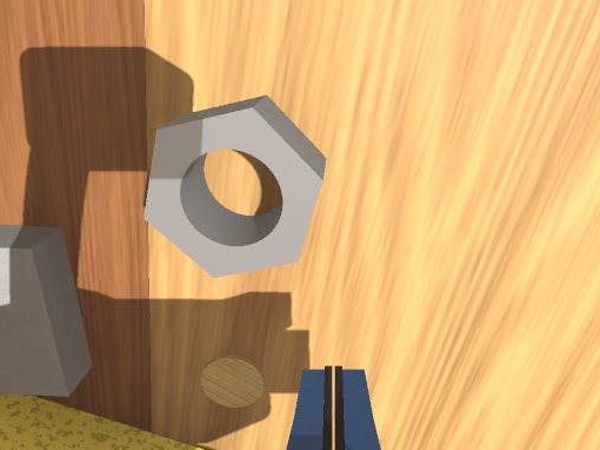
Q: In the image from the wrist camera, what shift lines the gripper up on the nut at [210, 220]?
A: 0.032 m left, then 0.025 m up
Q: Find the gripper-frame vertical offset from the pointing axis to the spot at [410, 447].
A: 0.069 m down
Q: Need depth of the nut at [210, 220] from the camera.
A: roughly 0.120 m
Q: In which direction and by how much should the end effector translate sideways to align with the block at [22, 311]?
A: 0.087 m left
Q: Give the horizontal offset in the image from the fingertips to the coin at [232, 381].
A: 0.034 m left
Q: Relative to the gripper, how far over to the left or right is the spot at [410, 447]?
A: 0.028 m right
